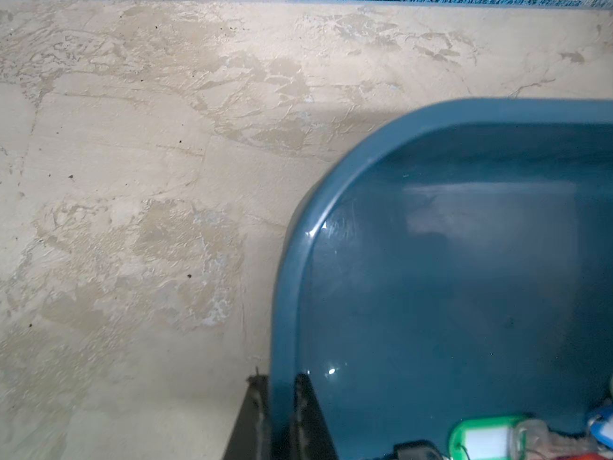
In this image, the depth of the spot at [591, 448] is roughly 16.8 cm.
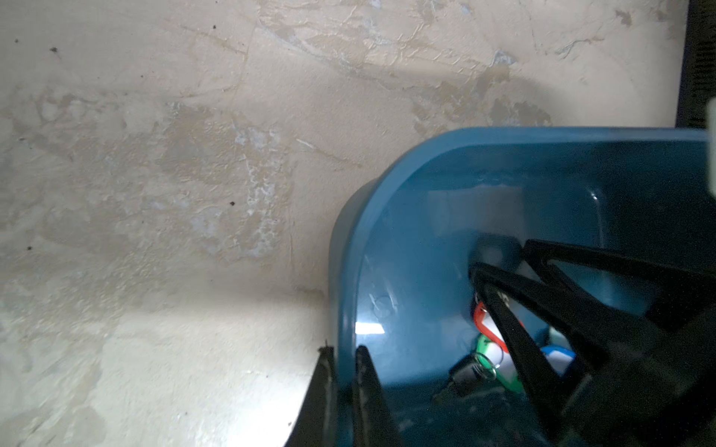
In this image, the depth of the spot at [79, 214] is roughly 12.5 cm.
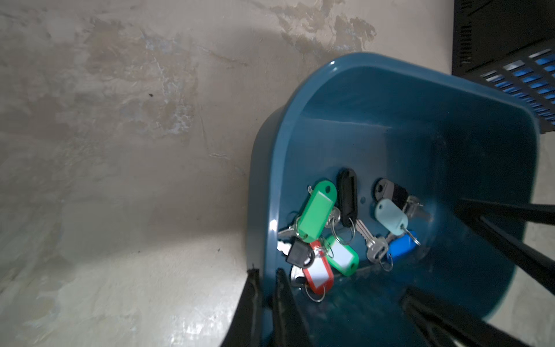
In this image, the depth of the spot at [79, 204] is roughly 12.3 cm.
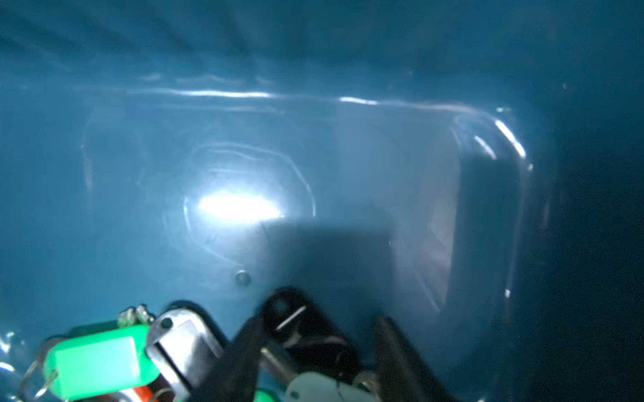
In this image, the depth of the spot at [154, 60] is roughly 8.4 cm.
